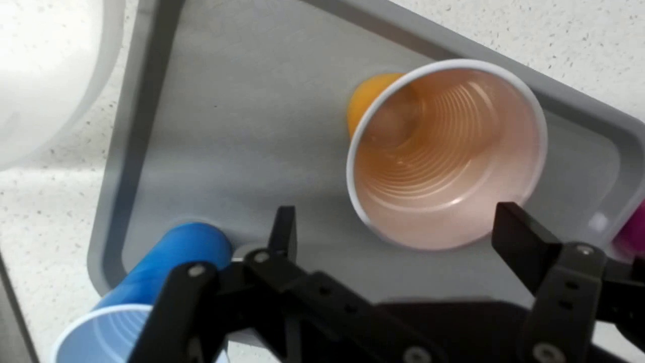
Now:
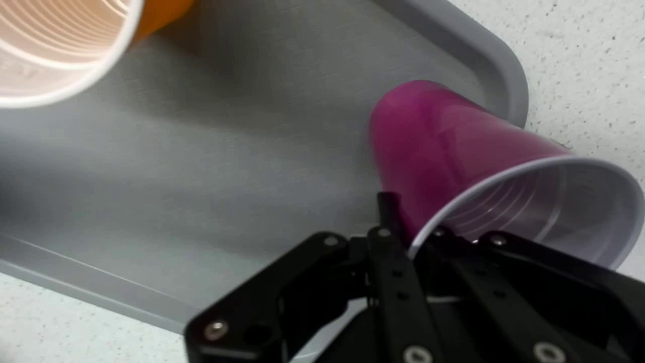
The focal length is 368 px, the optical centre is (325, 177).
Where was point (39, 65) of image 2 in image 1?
[406, 212]
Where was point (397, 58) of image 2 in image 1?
[556, 140]
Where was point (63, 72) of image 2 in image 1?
[428, 216]
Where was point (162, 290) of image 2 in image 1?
hidden
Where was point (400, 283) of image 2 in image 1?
on the gripper
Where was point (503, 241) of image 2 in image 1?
on the gripper
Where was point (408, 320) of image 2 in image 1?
on the gripper
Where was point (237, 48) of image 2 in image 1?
hidden
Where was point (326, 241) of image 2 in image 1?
on the gripper
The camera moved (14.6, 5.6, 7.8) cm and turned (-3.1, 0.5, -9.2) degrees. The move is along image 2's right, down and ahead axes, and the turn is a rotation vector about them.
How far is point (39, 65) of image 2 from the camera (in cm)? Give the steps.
In image 1: (406, 212)
Lens distortion: small
With the camera's turn undone = (406, 212) rotated by (3.1, -0.5, 9.2) degrees = (397, 204)
Disparity in x = 397 - 39 = 358 px
Pixels from centre = 397 - 325 = 72 px
Depth = (focal length · move right - pixels from centre · move ahead) / disparity = (368 · 14.6 - 72 · 7.8) / 358 = (5372.8 - 561.6) / 358 = 4811.2 / 358 = 13.4 cm
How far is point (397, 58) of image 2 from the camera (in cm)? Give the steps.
In image 1: (556, 140)
Lens distortion: small
With the camera's turn undone = (556, 140) rotated by (3.1, -0.5, 9.2) degrees = (557, 157)
Disparity in x = 557 - 397 = 160 px
Pixels from centre = 557 - 325 = 232 px
Depth = (focal length · move right - pixels from centre · move ahead) / disparity = (368 · 14.6 - 232 · 7.8) / 160 = (5372.8 - 1809.6) / 160 = 3563.2 / 160 = 22.3 cm
